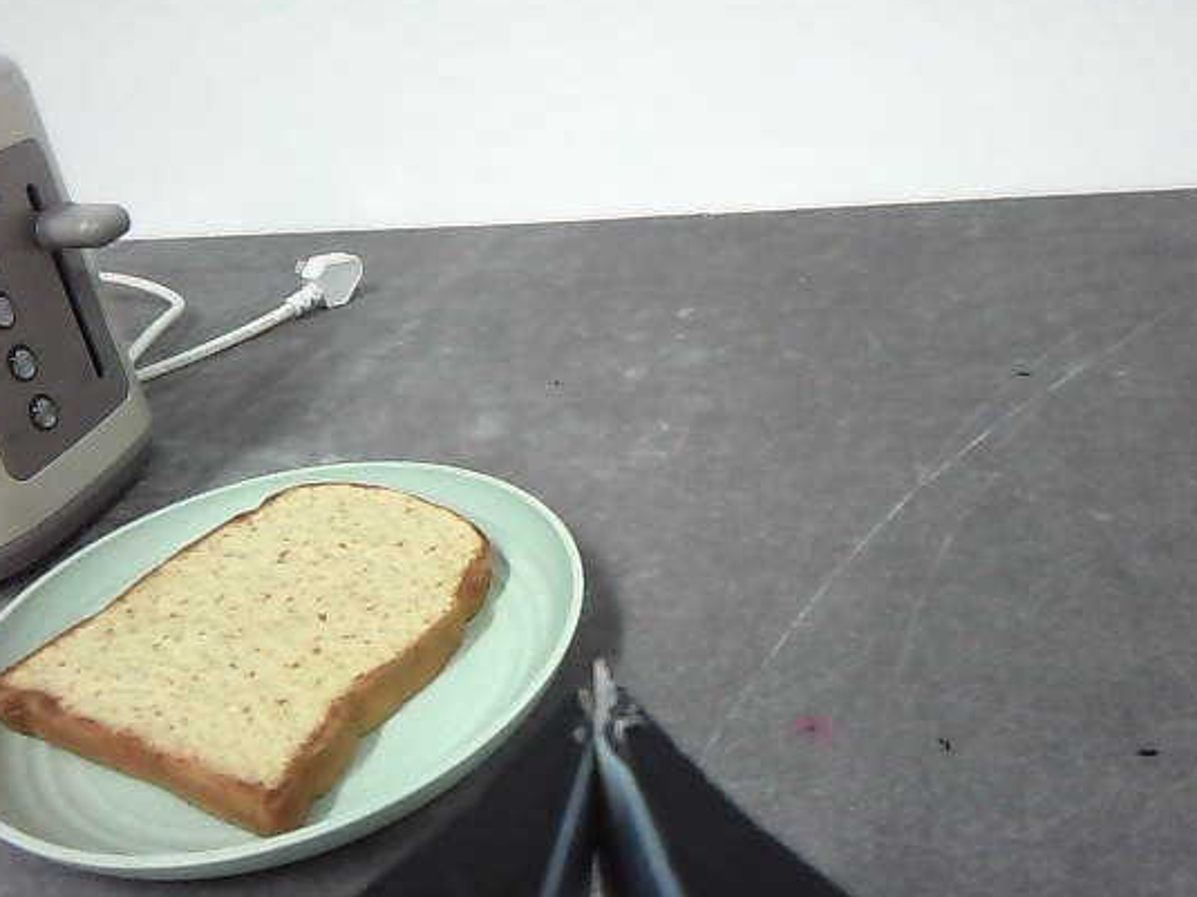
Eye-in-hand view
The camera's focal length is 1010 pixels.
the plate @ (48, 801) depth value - 294mm
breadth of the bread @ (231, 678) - 137mm
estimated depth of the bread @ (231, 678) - 309mm
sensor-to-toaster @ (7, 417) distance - 379mm
